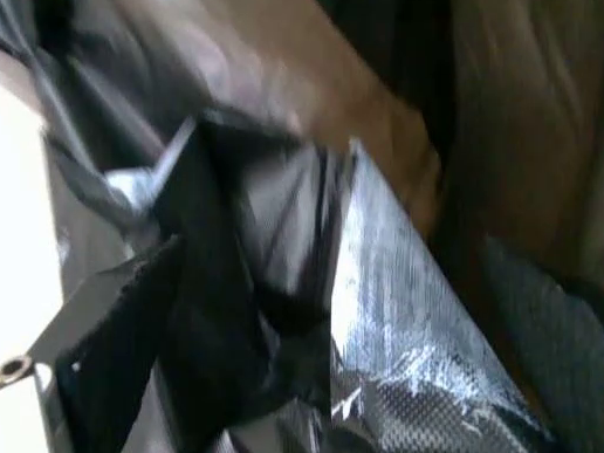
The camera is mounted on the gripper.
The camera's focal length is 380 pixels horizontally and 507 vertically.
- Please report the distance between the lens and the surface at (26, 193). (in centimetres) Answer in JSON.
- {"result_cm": 20.6}
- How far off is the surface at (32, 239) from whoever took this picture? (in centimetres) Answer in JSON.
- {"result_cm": 20.5}
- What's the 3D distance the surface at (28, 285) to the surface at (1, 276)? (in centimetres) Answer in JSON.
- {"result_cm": 1.2}
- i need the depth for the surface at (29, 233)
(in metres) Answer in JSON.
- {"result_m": 0.205}
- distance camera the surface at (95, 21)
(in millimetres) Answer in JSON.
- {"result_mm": 185}
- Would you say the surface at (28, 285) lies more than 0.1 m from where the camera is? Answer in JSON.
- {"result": true}
